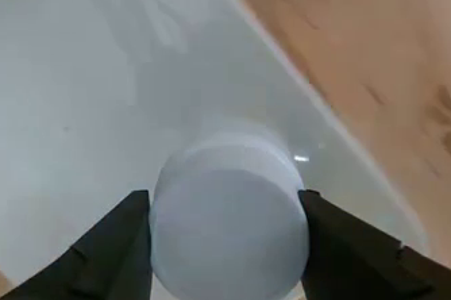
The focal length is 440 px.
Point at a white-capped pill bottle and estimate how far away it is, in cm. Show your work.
Location: (226, 227)
Edges: (150, 218), (305, 218)
Apparent size = 305 - 150 = 155 px
Physical size ~ 3.3 cm
Distance from the camera = focal length * physical size / apparent size = 440 * 3.3 / 155 = 9.4 cm
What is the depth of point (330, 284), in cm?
8.2
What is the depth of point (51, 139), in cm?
21.2
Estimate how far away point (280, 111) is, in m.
0.198
